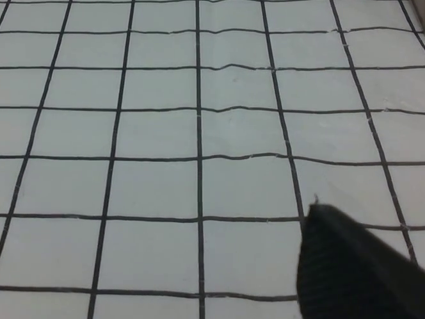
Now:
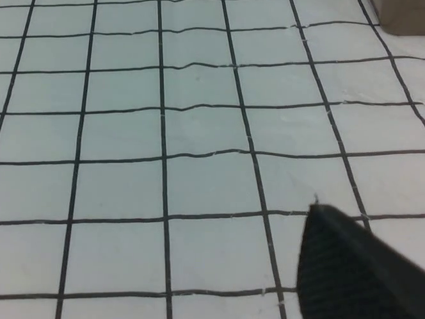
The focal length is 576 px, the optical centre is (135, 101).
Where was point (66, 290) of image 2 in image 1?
[100, 286]
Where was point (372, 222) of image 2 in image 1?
[412, 233]
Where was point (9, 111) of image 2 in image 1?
[46, 105]
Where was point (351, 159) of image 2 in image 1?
[391, 168]
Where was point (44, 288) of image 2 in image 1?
[77, 283]
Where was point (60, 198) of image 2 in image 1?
[94, 194]
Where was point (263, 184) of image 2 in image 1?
[300, 190]
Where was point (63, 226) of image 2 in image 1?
[97, 222]
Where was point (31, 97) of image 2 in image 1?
[68, 92]
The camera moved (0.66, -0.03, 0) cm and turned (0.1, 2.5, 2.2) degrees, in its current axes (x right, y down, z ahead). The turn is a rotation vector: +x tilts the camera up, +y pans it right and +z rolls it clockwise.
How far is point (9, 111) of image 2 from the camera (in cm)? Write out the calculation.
In image 1: (46, 105)
Lens distortion: small
With the camera's turn undone = (46, 105) rotated by (-0.1, -2.5, -2.2) degrees = (20, 110)
Disparity in x = 20 - 9 = 11 px
Pixels from centre = 20 - 135 = -115 px
Depth = (focal length × move right - pixels from centre × move ahead) / disparity = (576 × 0.66 - (-115) × 0) / 11 = (380.16 - 0) / 11 = 380.16 / 11 = 34.6 cm
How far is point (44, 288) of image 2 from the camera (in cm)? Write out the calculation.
In image 1: (77, 283)
Lens distortion: small
With the camera's turn undone = (77, 283) rotated by (-0.1, -2.5, -2.2) degrees = (59, 288)
Disparity in x = 59 - 44 = 15 px
Pixels from centre = 59 - 135 = -76 px
Depth = (focal length × move right - pixels from centre × move ahead) / disparity = (576 × 0.66 - (-76) × 0) / 15 = (380.16 - 0) / 15 = 380.16 / 15 = 25.3 cm
